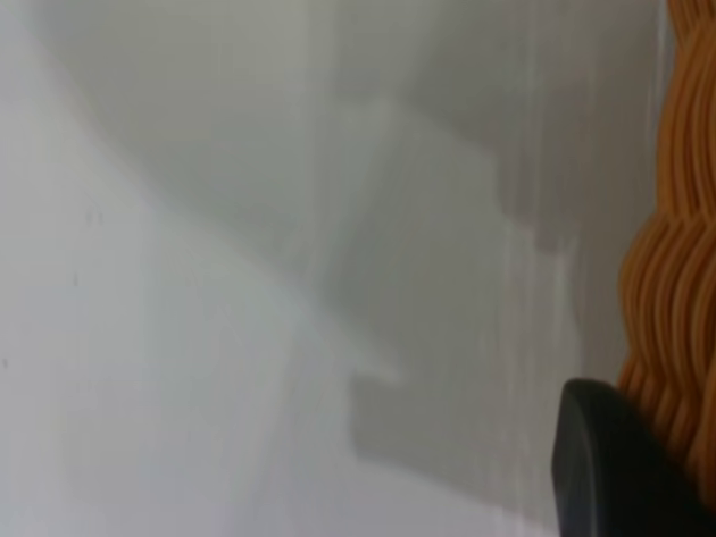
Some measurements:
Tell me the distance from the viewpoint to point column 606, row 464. Maybe 0.10 m.
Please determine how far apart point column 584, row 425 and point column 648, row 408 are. 0.01 m or so.
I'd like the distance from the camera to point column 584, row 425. 0.11 m, roughly.
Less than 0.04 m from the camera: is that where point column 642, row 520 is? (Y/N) N
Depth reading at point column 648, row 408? Depth: 0.11 m.
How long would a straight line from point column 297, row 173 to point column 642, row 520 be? Roughly 0.12 m.
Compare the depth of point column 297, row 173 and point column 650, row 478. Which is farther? Point column 297, row 173 is more distant.
